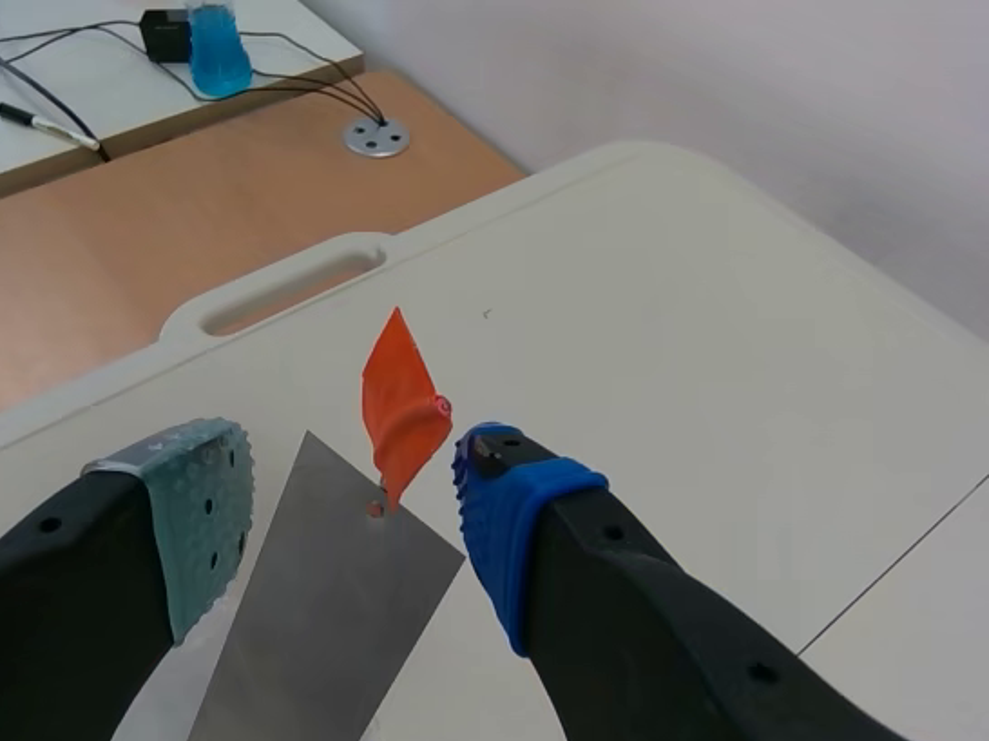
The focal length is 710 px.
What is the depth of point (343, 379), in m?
0.328
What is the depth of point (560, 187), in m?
0.413
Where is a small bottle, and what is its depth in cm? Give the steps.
Position in the image: (221, 71)
Endpoints: (191, 49), (244, 46)
Size in the image = √((244 − 191)² + (49 − 46)²) = 53 px
Real size ≈ 5.8 cm
Distance from the camera = focal length × real size / size in the image = 710 × 5.8 / 53 = 77.7 cm
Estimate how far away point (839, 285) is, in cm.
38.3
